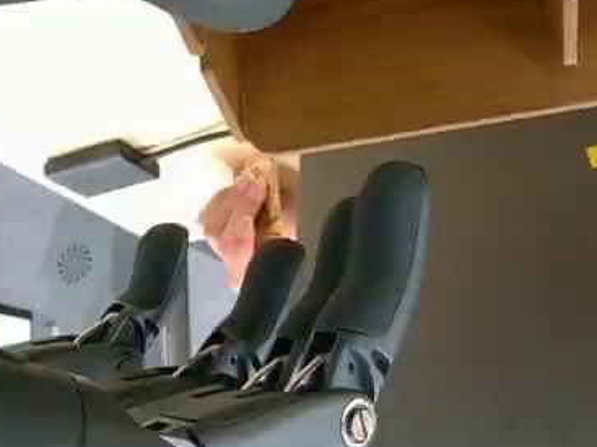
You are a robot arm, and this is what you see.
1. Which is farther out, the spot at pixel [274, 124] or the spot at pixel [111, 70]? Tell me briefly.
The more distant is the spot at pixel [111, 70].
2. what is distance of the spot at pixel [72, 121] to the camera
Measure in cm. Tell me briefly.
46.3 cm.
3. how much further is the spot at pixel [88, 80] than the spot at pixel [490, 202] from the cam
Measure in cm. Tell me briefly.
10.1 cm, approximately.
